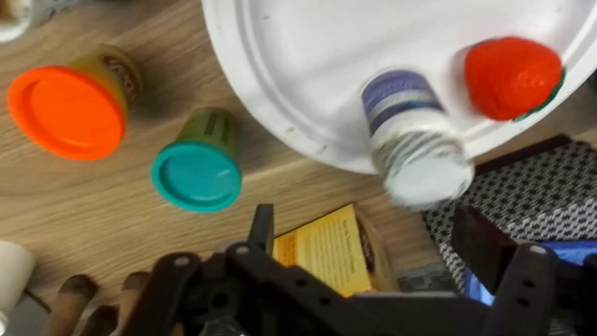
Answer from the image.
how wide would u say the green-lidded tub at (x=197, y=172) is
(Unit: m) 0.046 meters
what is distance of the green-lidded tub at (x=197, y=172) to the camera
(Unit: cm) 19.5 centimeters
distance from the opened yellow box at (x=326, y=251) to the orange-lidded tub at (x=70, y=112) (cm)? 18.7 centimeters
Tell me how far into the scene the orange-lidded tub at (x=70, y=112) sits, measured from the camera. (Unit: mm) 172 millimeters
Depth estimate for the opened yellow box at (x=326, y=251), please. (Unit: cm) 26.3 centimeters
